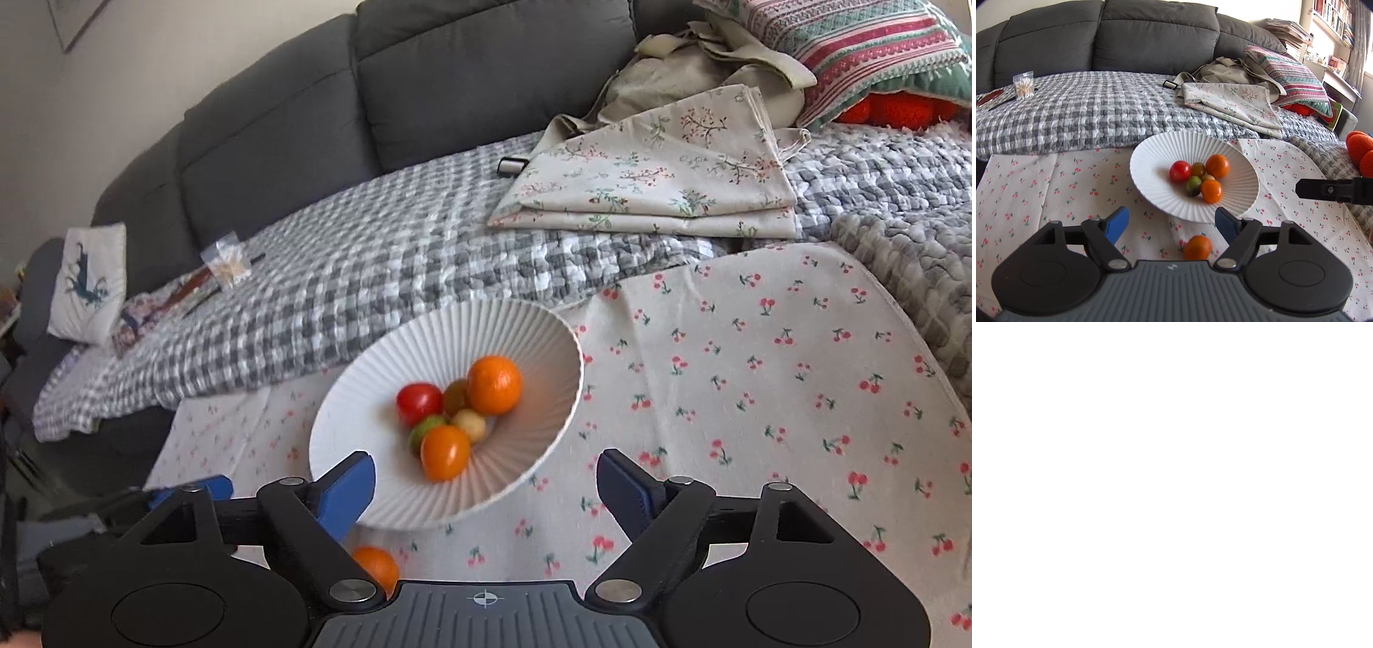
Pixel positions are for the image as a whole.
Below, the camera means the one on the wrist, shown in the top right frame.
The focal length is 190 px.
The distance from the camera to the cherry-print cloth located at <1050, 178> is 28.1 cm.
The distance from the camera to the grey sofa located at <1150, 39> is 68.1 cm.
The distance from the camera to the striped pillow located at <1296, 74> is 56.3 cm.
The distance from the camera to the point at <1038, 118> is 31.8 cm.
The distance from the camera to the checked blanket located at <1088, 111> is 36.0 cm.
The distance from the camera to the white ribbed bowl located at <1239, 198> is 27.1 cm.
